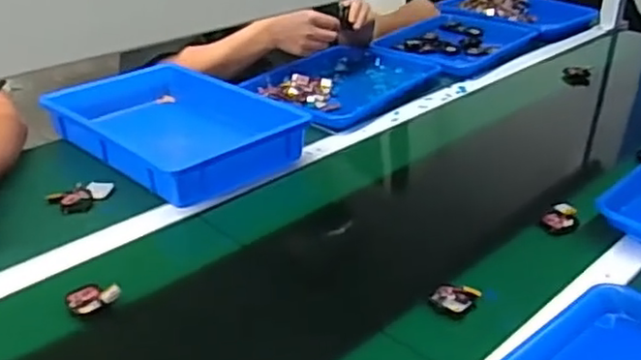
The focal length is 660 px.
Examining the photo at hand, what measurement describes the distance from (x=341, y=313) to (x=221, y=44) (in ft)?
2.934

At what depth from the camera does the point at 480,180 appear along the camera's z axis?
2.042 metres

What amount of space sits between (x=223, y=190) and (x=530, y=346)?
0.420 meters

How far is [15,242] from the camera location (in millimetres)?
784

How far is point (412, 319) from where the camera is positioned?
66.4 centimetres

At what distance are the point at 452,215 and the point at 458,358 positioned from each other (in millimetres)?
1598

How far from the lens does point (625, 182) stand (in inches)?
32.92

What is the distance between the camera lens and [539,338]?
60.4 cm

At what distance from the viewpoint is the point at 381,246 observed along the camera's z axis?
98.63 inches

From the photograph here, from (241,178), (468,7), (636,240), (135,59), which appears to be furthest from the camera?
(468,7)

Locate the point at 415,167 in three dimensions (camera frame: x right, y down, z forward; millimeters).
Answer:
(340, -43, 2368)

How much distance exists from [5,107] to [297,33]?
47.3 centimetres

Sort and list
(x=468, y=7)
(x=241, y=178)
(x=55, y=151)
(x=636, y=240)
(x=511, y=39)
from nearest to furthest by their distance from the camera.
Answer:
(x=636, y=240) → (x=241, y=178) → (x=55, y=151) → (x=511, y=39) → (x=468, y=7)

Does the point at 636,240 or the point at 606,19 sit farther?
the point at 606,19

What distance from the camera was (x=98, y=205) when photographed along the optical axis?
84.4cm

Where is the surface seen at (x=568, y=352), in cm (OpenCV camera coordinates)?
(24.4, 17.0, 65.3)

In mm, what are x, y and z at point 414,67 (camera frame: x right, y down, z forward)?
(181, -217, 1275)

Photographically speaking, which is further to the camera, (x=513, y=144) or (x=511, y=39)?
(x=513, y=144)

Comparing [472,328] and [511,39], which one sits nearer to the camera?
[472,328]

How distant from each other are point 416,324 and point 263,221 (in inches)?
10.16

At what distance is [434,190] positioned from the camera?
2251 millimetres

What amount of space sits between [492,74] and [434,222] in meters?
1.065

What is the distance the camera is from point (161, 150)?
3.878 feet
